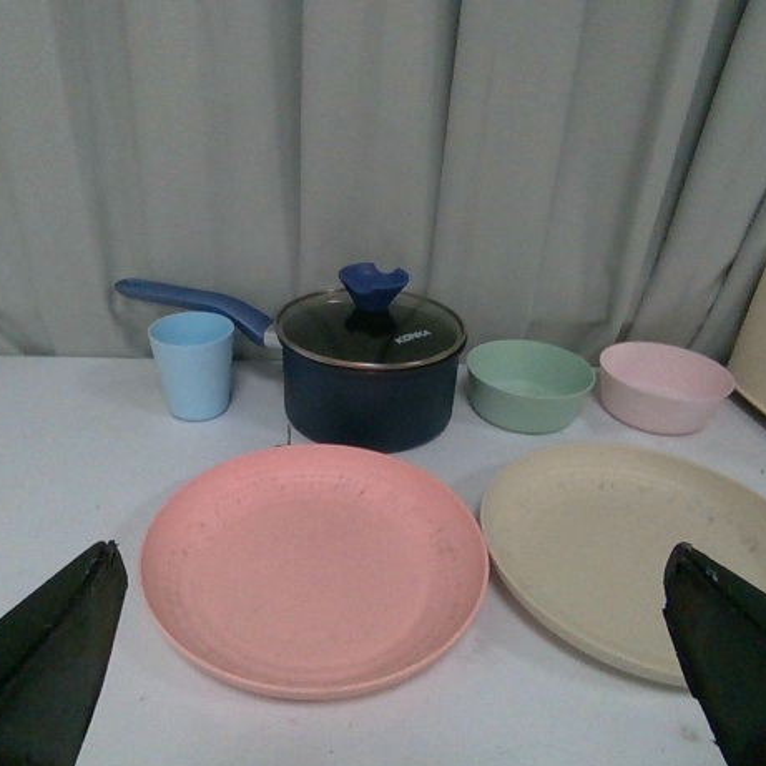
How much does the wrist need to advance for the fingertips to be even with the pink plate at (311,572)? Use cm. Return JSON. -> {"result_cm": 25.9}
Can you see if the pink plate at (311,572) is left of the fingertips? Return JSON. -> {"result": true}
